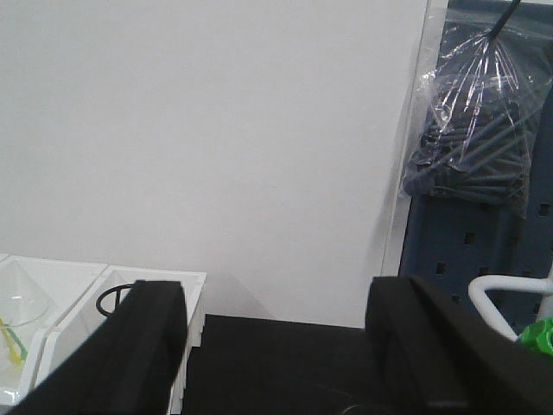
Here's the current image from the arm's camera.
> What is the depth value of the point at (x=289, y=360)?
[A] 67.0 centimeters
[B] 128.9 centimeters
[A] 67.0 centimeters
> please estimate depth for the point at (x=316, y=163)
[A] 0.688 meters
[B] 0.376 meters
[A] 0.688 meters
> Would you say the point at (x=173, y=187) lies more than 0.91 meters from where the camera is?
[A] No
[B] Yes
[A] No
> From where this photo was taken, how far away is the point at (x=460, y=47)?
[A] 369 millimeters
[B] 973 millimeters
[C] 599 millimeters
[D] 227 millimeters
[C] 599 millimeters
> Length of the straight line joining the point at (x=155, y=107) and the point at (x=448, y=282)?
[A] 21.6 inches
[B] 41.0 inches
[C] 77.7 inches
[A] 21.6 inches
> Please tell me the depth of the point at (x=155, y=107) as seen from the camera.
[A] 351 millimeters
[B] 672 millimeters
[B] 672 millimeters
